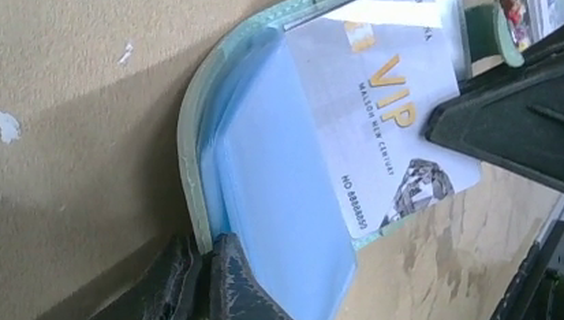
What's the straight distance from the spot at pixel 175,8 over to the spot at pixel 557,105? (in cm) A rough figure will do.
My estimate is 14 cm.
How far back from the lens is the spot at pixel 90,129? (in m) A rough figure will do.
0.14 m or so.
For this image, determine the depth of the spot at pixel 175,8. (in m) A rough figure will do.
0.16 m from the camera.
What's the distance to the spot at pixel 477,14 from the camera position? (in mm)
Estimated at 213 mm.
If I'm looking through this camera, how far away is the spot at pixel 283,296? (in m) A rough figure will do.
Close to 0.17 m.
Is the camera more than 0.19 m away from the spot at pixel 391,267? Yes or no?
Yes
